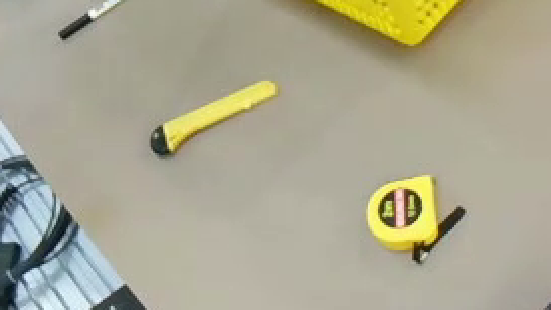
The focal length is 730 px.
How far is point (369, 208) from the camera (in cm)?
62.3
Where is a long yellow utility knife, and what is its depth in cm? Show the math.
Location: (167, 137)
Endpoints: (151, 147), (271, 81)
Apparent span = √((271 - 151)² + (147 - 81)²) = 137 px
Actual span ≈ 14.2 cm
Depth = focal length × actual span / apparent span = 730 × 14.2 / 137 = 75.7 cm
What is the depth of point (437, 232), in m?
0.605
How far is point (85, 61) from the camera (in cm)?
88.6
